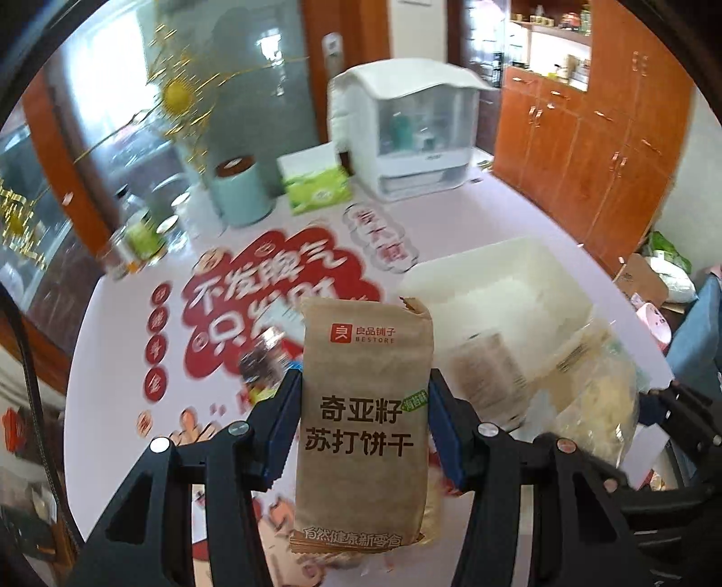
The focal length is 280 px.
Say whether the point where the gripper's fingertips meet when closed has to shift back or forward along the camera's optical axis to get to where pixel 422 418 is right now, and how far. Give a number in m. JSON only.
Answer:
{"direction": "back", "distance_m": 0.026}

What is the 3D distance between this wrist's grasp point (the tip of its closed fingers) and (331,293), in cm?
29.7

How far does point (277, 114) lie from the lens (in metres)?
0.496

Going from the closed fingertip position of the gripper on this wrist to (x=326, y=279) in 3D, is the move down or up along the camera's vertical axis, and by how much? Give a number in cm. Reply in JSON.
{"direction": "up", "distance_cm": 7.8}

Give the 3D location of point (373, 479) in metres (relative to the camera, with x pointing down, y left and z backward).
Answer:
(0.070, -0.006, -0.096)

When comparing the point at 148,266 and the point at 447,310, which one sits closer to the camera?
the point at 447,310

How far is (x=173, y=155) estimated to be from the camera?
1.474 ft

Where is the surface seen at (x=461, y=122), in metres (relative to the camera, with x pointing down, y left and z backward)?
(-0.386, -0.216, -0.461)

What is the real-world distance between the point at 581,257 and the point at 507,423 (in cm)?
42.1

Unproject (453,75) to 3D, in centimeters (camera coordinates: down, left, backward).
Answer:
(-44.4, -18.1, -37.3)

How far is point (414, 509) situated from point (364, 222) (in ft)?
1.630

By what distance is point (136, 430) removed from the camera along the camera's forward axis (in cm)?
28.5

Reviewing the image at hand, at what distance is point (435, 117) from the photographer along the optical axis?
443 mm

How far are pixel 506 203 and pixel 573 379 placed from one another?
1.488ft

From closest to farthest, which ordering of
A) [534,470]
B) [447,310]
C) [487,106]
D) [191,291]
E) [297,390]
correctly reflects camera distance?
[534,470], [297,390], [447,310], [191,291], [487,106]

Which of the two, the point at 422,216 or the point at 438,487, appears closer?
the point at 438,487

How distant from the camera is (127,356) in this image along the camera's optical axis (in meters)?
0.365

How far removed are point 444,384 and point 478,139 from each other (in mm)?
3225

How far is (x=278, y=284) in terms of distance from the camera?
439 millimetres

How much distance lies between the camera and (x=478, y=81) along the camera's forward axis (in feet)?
1.286

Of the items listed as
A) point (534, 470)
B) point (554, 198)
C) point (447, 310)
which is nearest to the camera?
point (534, 470)

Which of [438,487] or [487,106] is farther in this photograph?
[487,106]

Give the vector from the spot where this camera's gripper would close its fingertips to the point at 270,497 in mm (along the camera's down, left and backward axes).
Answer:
(179, 99, -115)

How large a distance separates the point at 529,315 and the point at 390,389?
0.352 metres

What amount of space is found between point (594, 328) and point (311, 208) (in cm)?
54.8

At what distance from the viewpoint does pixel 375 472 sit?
0.097 meters

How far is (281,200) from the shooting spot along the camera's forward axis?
0.604 metres
